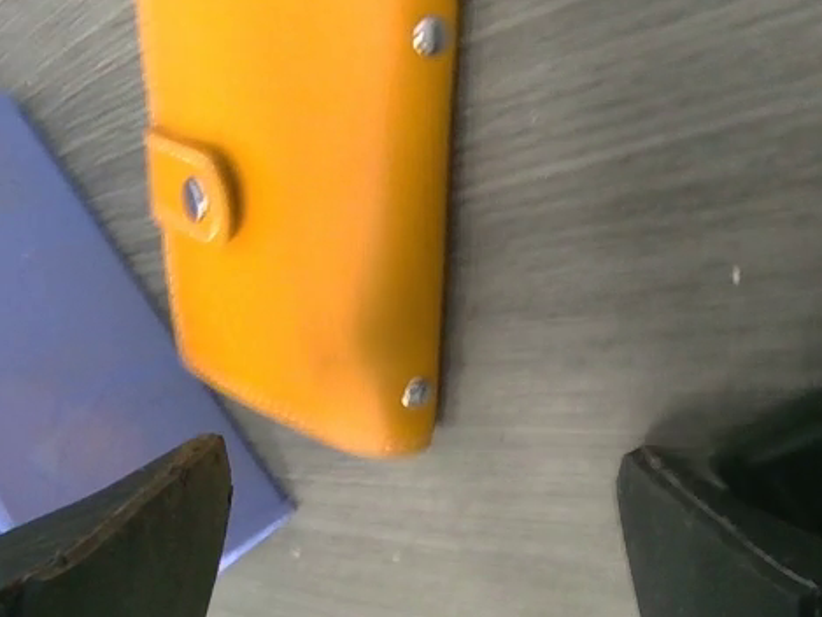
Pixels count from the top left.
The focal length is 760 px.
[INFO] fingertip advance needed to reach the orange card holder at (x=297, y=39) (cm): 6.1
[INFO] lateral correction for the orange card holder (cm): left 2.5
